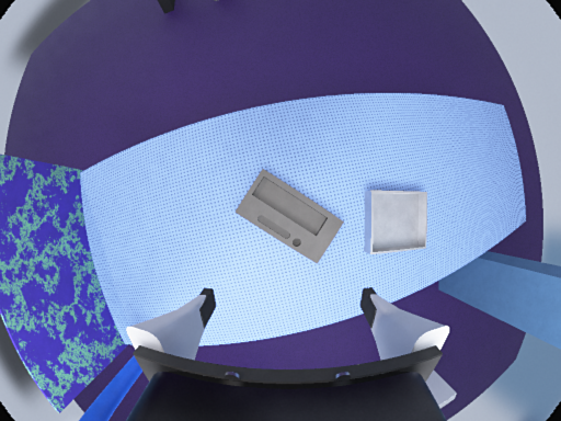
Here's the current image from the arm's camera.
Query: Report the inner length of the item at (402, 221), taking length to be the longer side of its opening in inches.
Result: 6.1 inches
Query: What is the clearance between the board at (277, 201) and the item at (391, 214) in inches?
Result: 2.2 inches
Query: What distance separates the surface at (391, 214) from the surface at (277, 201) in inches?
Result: 10.8 inches
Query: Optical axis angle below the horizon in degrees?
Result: 88°
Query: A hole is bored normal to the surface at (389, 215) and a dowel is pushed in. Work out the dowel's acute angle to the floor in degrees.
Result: 90°
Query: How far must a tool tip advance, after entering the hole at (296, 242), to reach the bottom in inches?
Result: 0.5 inches
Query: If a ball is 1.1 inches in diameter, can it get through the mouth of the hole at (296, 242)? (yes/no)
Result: no
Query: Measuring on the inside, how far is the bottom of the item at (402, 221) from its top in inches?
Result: 1.2 inches
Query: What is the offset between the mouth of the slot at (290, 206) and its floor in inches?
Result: 0.5 inches
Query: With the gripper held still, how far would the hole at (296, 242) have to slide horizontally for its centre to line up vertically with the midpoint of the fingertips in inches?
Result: 1.8 inches
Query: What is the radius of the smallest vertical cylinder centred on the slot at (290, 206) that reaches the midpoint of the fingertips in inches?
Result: 2.5 inches
